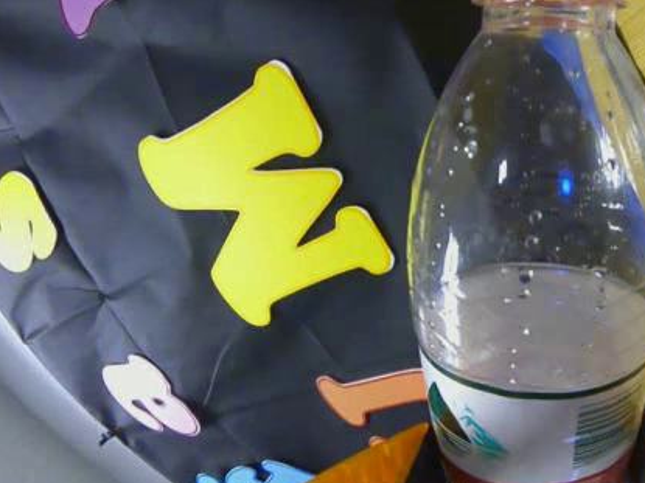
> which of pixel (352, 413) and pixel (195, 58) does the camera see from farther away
pixel (352, 413)
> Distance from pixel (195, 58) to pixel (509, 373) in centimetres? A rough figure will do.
64
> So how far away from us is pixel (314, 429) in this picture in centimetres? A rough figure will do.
81
